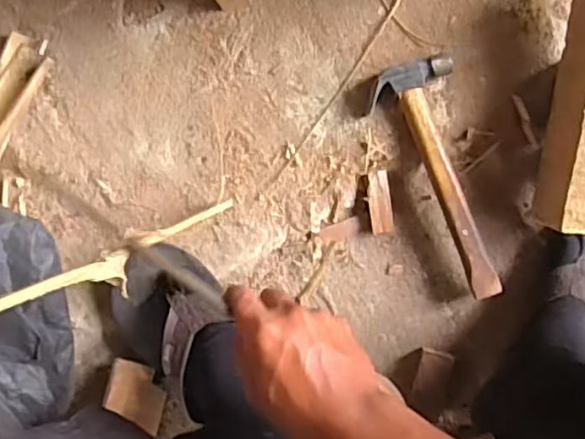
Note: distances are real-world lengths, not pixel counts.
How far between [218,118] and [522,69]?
1.044ft

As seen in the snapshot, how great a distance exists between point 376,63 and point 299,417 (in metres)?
0.375

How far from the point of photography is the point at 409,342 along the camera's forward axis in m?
0.662

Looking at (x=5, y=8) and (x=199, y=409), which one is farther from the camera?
(x=5, y=8)

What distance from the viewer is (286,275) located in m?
0.672

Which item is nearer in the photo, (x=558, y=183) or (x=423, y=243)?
(x=558, y=183)

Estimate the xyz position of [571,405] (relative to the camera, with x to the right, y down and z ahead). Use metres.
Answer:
(0.230, 0.152, 0.524)

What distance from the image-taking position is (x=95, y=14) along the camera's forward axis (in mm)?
665

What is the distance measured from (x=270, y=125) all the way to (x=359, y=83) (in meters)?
0.103

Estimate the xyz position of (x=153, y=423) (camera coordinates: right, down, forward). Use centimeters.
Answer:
(-14.6, 21.3, 67.3)

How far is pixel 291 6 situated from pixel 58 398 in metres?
0.449

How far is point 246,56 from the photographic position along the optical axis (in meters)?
0.647

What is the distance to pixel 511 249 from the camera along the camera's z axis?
649mm

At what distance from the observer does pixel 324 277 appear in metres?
0.669

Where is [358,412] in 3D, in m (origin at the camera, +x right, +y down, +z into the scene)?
(0.041, 0.119, 0.396)

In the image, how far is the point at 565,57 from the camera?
1.908ft

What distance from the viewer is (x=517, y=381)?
0.574 metres

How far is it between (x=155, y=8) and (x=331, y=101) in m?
0.218

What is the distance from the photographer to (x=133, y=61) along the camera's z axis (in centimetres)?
65.8

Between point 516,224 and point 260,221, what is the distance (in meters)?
0.271

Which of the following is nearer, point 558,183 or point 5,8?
point 558,183
